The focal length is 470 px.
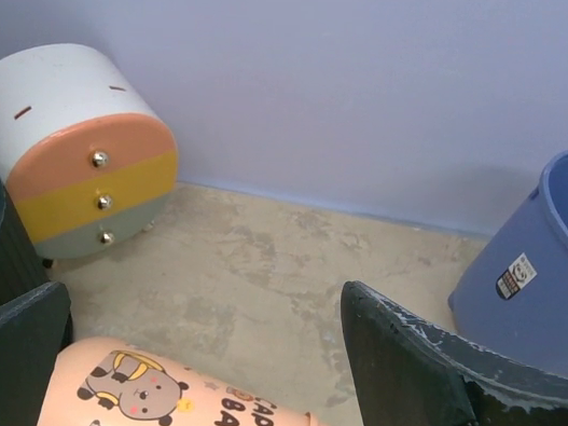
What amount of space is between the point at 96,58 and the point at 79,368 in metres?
0.399

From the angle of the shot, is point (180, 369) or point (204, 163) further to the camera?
point (204, 163)

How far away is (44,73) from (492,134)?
634 millimetres

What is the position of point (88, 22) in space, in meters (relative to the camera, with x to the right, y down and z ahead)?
(-0.264, -0.259, 0.600)

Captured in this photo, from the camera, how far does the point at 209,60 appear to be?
25.40 inches

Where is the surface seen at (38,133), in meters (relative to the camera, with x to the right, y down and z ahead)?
(-0.263, -0.086, 0.468)

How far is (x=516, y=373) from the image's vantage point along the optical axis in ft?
0.270

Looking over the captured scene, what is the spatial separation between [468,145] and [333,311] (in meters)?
0.330

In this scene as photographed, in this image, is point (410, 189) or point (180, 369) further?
point (410, 189)

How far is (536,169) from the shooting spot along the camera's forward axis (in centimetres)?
78.8

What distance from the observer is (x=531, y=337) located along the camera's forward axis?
59.4cm

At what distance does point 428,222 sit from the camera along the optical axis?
0.870 metres

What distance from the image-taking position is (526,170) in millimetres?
788

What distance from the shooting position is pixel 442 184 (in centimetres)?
81.3

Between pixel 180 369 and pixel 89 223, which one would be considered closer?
pixel 180 369

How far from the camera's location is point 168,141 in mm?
581

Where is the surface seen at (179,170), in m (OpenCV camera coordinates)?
(-0.183, -0.073, 0.793)

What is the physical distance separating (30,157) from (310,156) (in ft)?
1.436

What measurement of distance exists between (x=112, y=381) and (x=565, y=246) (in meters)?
0.472

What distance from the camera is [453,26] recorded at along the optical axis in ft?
2.016

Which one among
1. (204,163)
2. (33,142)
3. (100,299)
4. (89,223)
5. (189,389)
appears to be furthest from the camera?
(204,163)

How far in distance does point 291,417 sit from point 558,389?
363mm

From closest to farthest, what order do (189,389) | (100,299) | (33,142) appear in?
(189,389), (33,142), (100,299)
